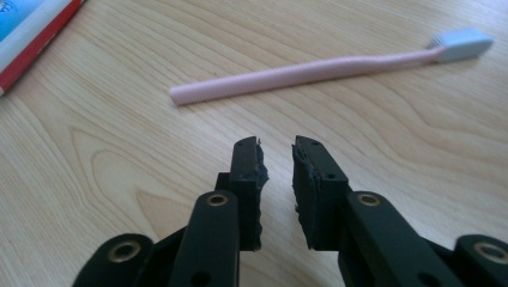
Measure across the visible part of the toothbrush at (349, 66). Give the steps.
Physical size ≈ 18.8 cm
Edge pixels: (173, 101), (492, 38)
Size in the image = √((492 − 173)² + (101 − 38)²) = 325 px
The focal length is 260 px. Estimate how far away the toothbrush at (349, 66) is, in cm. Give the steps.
Depth = focal length × physical size / size in the image = 260 × 18.8 / 325 = 15.0 cm
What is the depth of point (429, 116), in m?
0.139
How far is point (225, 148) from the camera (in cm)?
14.7
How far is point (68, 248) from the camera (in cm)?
13.3
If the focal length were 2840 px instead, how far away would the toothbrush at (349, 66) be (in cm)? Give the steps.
Depth = focal length × physical size / size in the image = 2840 × 18.8 / 325 = 164.3 cm
